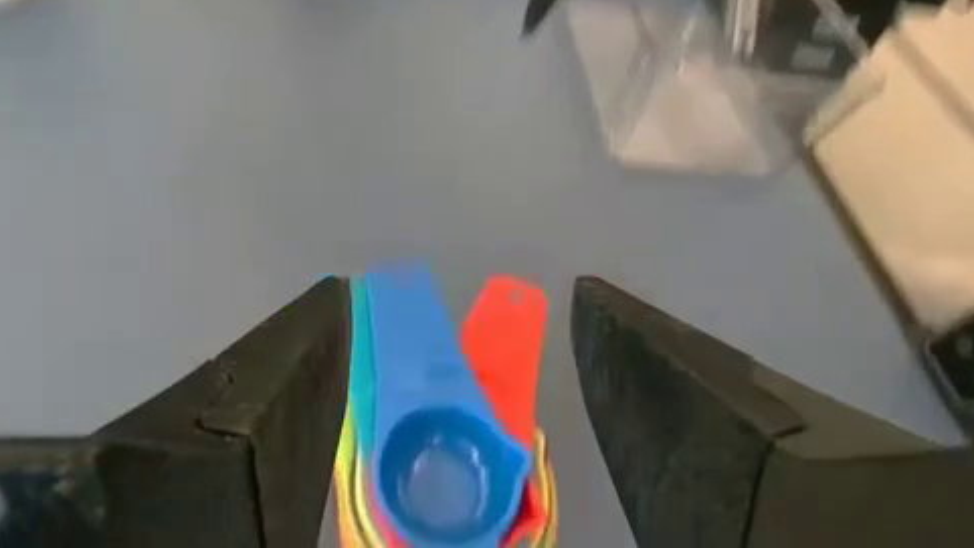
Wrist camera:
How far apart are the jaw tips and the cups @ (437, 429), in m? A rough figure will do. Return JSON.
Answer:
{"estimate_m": 0.15}
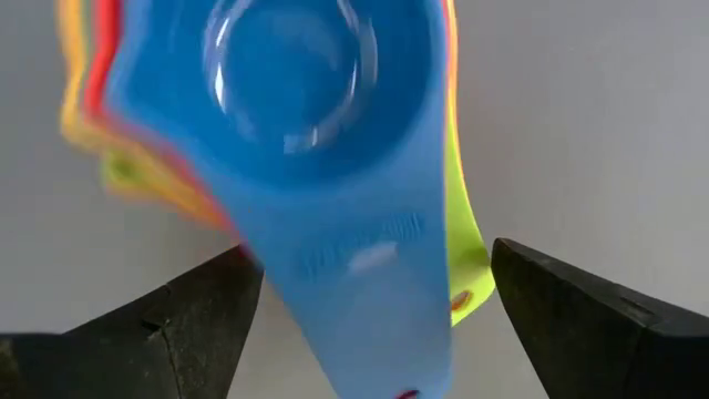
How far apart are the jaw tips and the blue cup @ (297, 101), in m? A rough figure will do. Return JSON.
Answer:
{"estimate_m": 0.05}
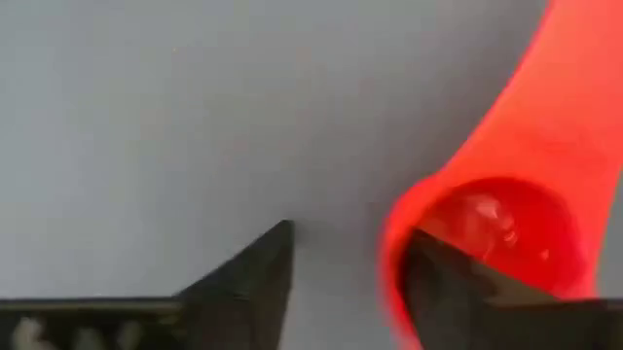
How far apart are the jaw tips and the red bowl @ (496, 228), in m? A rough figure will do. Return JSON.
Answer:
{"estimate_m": 0.05}
